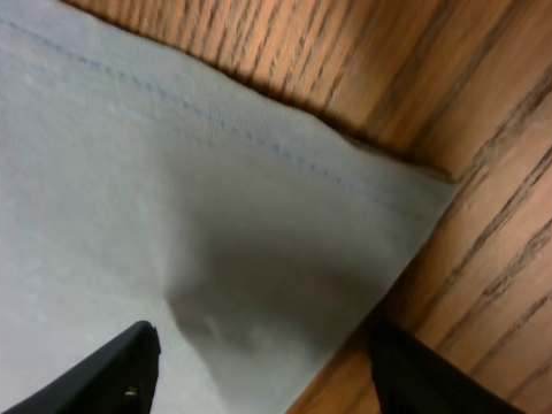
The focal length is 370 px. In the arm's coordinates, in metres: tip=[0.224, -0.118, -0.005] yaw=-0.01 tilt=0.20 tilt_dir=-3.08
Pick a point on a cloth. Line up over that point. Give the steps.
Cloth: at (125, 194)
Going straight down, the gripper lands at: (269, 321)
Gap right in the picture ≈ -0.038 m
Gap up in the picture ≈ 0.034 m
Picture right, in the arm's axes = (cos(yaw), sin(yaw)) = (cos(-0.01), sin(-0.01)) = (1.000, -0.010)
Picture up, in the arm's axes = (-sin(yaw), cos(yaw)) = (0.010, 1.000)
Move = gap right * picture right + gap up * picture up = -0.038 * (1.000, -0.010) + 0.034 * (0.010, 1.000) = (-0.038, 0.034) m
New position = tip + move = (0.224, -0.118) + (-0.038, 0.034) = (0.186, -0.084) m
Distance to move = sqrt((-0.038)^2 + 0.034^2) = 0.051 m
Lined up before moving (within 0.02 m)? 0.051 >= 0.02, so no
